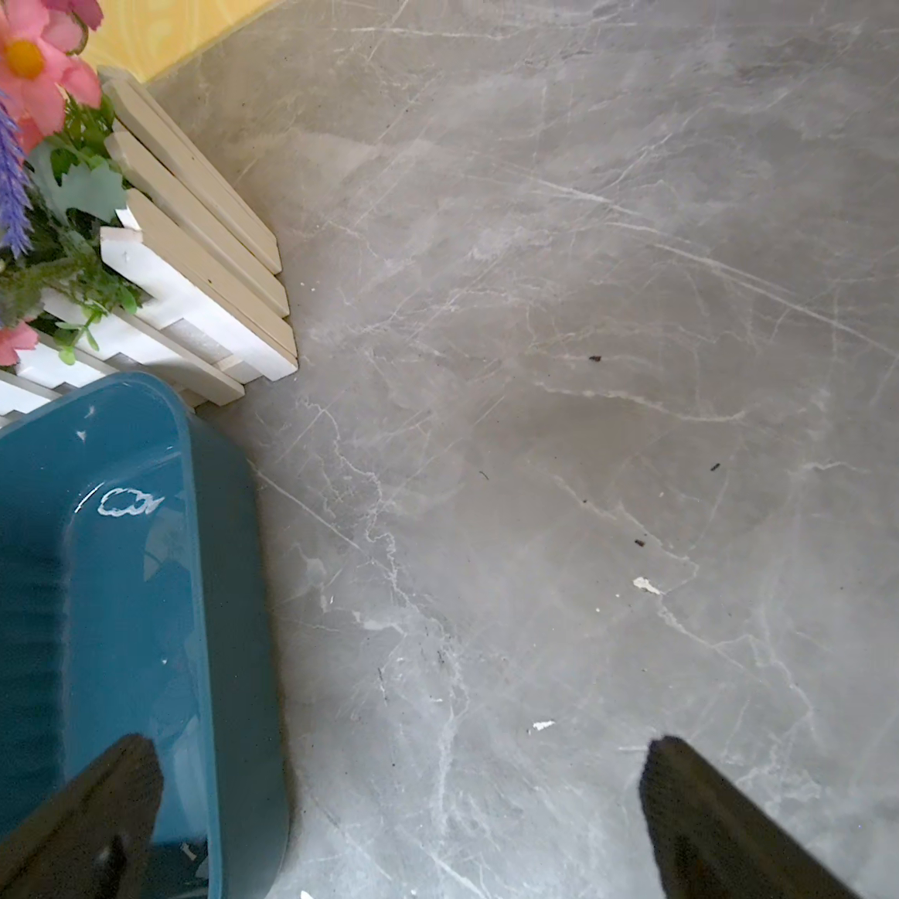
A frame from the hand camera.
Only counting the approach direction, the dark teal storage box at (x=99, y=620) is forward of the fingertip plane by 17.3 cm.
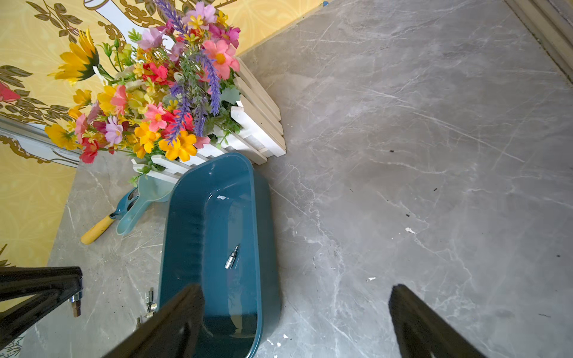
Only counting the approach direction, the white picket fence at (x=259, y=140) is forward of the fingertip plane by 22.8 cm.
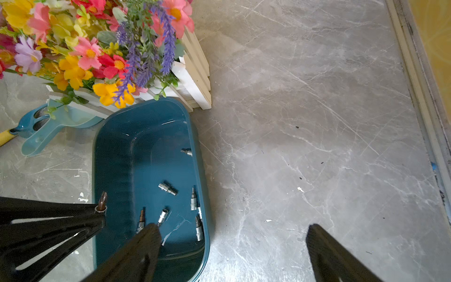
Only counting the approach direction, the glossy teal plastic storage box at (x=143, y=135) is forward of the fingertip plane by 22.0 cm.
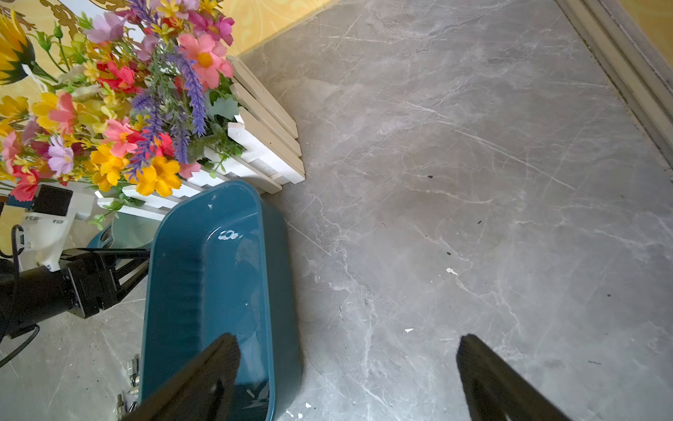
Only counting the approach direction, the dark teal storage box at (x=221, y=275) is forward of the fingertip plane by 19.0 cm.
